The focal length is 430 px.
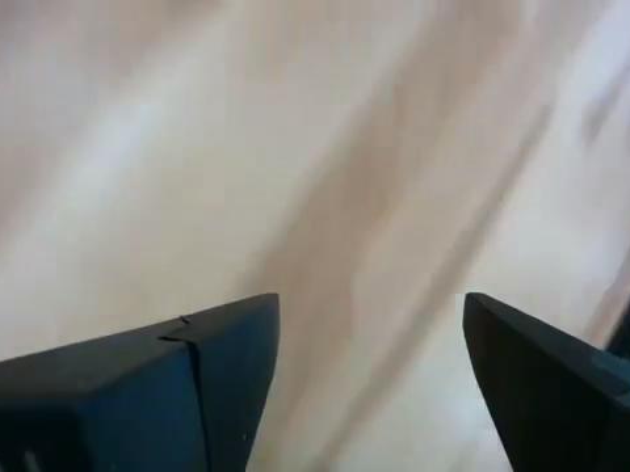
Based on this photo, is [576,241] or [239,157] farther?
[576,241]

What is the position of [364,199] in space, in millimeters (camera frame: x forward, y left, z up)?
(221, -26, 19)

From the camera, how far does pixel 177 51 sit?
190 mm

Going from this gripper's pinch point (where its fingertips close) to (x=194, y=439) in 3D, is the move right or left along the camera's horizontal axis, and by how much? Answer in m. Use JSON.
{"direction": "left", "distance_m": 0.032}

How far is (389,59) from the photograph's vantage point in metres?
0.219

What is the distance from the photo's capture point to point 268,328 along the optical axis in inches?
3.69

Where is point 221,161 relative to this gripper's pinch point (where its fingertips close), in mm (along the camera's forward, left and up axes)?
(90, 58, 54)

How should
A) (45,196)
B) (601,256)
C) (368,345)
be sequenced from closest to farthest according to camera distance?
(45,196) → (368,345) → (601,256)

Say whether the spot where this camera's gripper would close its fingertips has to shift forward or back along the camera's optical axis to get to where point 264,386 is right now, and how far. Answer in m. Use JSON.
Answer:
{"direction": "back", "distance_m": 0.017}

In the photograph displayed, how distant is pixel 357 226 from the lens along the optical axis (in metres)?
0.221

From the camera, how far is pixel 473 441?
0.827 feet

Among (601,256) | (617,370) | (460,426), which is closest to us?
(617,370)

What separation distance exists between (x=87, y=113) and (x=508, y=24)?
0.740 ft

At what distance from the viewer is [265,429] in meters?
0.214

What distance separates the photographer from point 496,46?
238mm

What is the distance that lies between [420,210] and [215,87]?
0.397 ft

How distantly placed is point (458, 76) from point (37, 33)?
199 millimetres

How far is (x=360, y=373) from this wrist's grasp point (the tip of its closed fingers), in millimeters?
130

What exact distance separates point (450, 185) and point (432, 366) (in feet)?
0.340

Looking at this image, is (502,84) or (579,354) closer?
(579,354)

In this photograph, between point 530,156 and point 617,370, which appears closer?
point 617,370

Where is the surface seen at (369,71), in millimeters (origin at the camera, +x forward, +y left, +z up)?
(217, -28, 84)

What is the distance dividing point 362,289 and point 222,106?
11.4 cm

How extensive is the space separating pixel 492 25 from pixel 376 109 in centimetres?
8.9

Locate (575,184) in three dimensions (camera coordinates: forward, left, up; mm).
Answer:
(262, -166, 33)

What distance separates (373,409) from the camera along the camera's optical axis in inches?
9.10

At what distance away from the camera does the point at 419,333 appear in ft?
0.775
